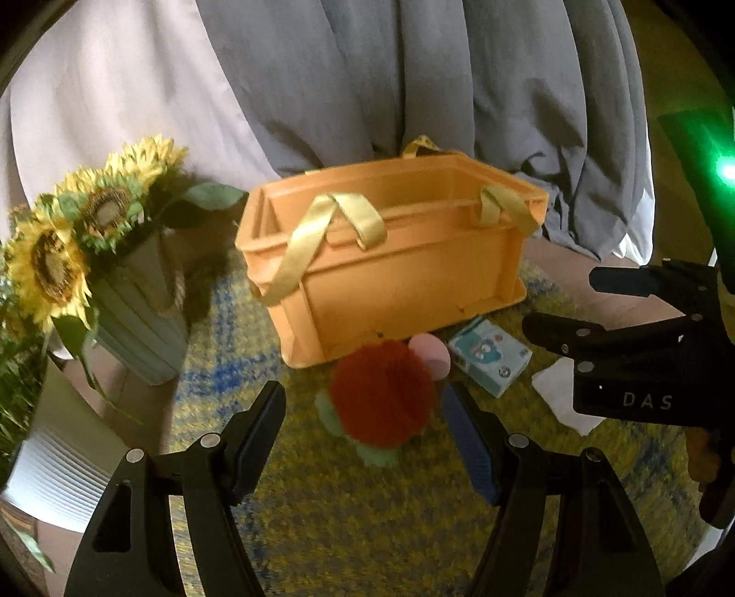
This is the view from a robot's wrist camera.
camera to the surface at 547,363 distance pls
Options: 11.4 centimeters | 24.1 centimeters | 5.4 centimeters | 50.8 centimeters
24.1 centimeters
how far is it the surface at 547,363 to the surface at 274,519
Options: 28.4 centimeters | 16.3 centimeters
28.4 centimeters
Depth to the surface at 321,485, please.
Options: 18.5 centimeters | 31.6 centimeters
18.5 centimeters
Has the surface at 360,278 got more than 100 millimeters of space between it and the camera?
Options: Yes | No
Yes
